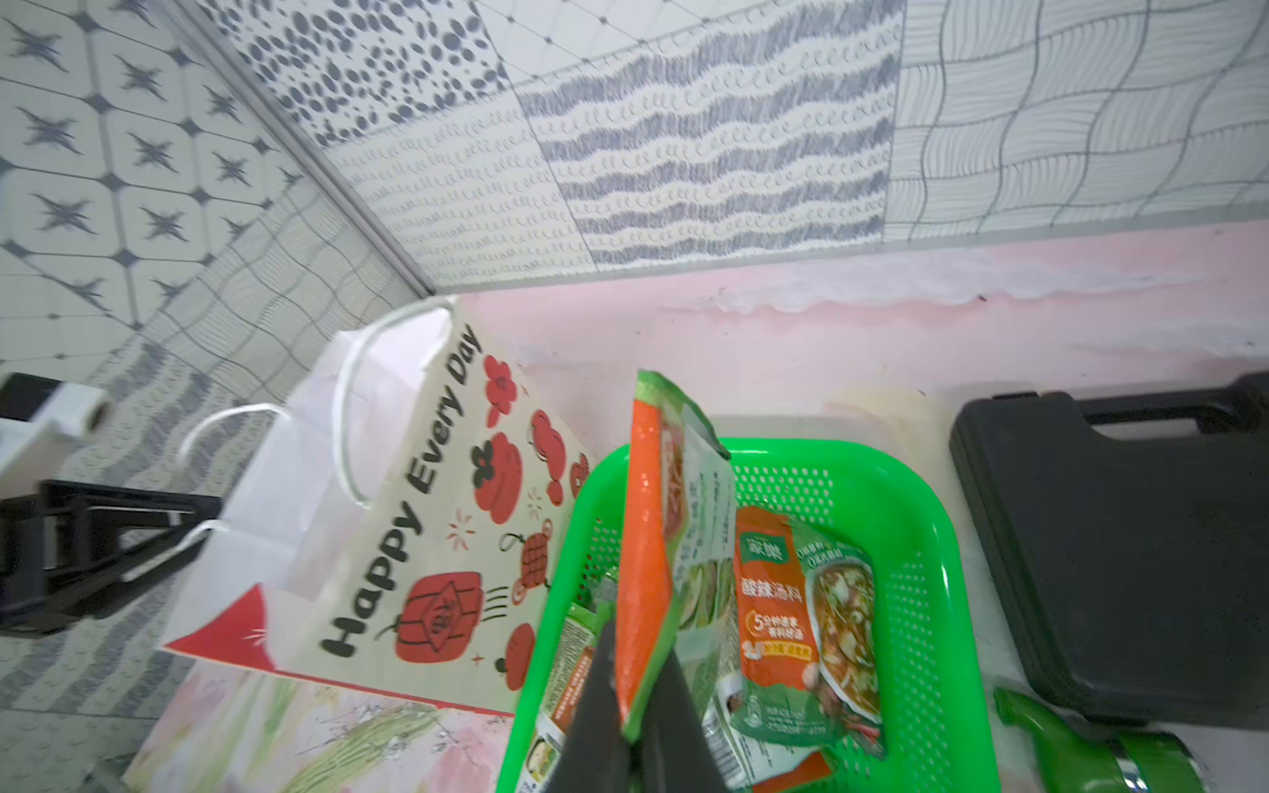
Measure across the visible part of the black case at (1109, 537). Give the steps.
Physical span ≈ 20.6 cm
Edges: (1109, 398), (1109, 719)
Span in the image = 719 − 398 = 321 px
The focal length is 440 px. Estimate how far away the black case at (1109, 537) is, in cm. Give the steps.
Distance = focal length × physical span ÷ span in the image = 440 × 20.6 ÷ 321 = 28.2 cm
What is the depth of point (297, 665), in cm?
18.5
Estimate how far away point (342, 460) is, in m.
0.328
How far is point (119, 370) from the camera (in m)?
0.523
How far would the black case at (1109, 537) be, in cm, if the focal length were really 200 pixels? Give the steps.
Distance = focal length × physical span ÷ span in the image = 200 × 20.6 ÷ 321 = 12.8 cm
